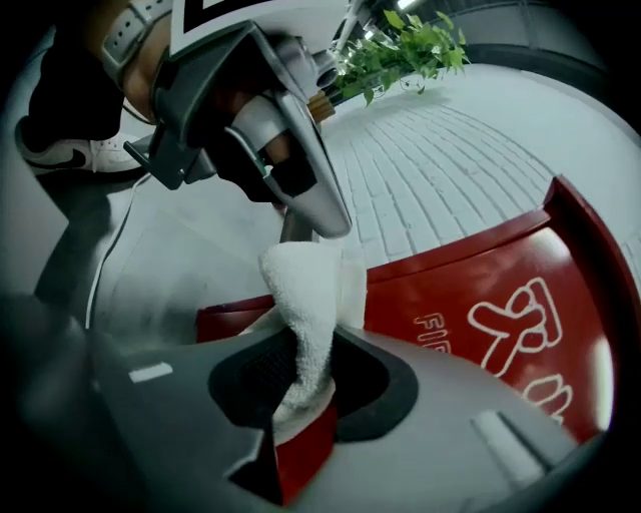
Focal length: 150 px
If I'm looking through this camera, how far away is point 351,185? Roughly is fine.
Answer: 59 centimetres
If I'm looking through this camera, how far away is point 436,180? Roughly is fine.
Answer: 38 centimetres
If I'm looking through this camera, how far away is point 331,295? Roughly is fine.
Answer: 10 centimetres
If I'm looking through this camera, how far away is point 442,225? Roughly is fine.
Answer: 31 centimetres
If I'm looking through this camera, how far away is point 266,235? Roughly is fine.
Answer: 56 centimetres
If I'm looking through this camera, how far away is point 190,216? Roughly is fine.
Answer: 32 centimetres
